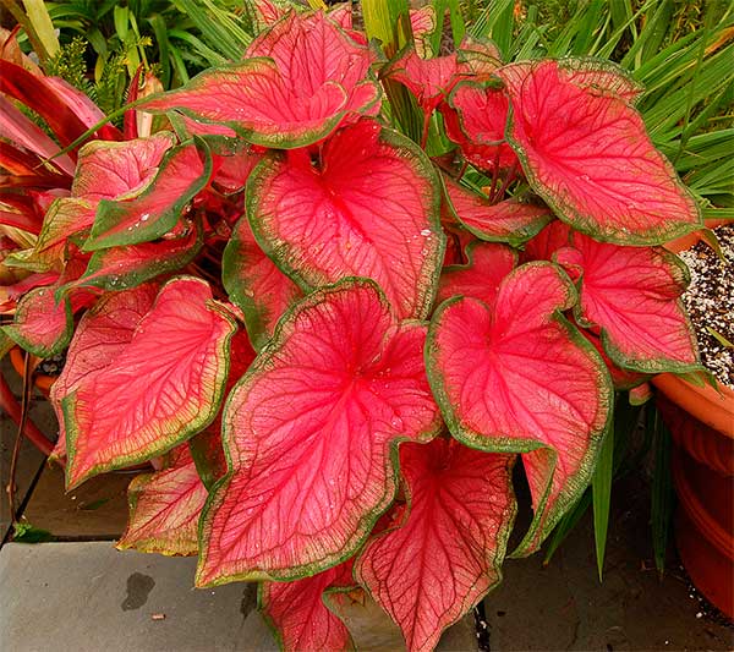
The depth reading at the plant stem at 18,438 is 116 cm.
